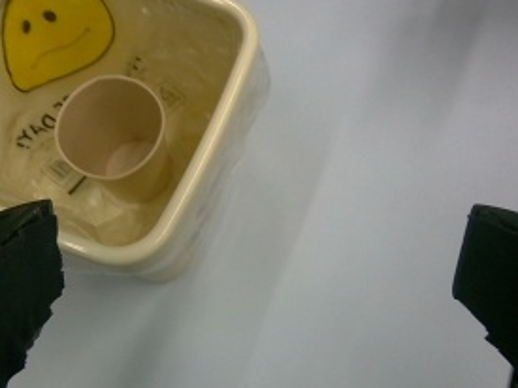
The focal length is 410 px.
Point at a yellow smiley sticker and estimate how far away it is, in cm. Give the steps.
Position in the image: (55, 19)
Endpoints: (5, 45), (104, 4)
Span in pixels = sqrt((104 - 5)**2 + (45 - 4)**2) = 107 px
True span ~ 6.7 cm
Depth = focal length * true span / span in pixels = 410 * 6.7 / 107 = 25.7 cm
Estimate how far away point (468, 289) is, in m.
0.088
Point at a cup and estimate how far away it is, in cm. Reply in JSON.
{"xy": [112, 117], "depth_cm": 31.4}
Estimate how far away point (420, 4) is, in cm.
39.6
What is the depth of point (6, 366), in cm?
7.0
